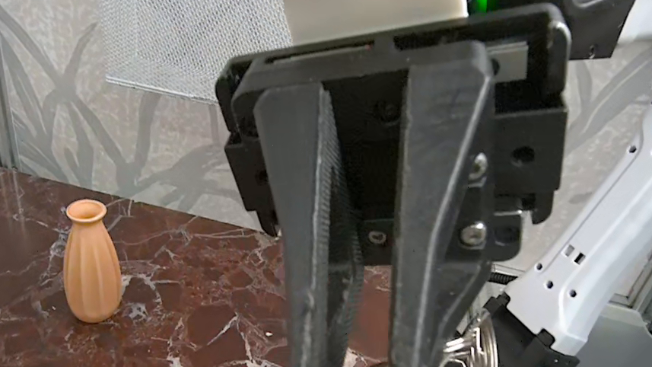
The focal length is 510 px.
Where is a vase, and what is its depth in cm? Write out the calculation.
Position in the image: (91, 265)
Edges: (82, 199), (98, 322)
Size in the image = √((98 - 82)² + (322 - 199)²) = 124 px
Actual size ≈ 13.1 cm
Distance = focal length · actual size / size in the image = 510 · 13.1 / 124 = 53.9 cm
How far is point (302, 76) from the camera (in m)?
0.147
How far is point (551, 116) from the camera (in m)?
0.150
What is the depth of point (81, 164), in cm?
86.2
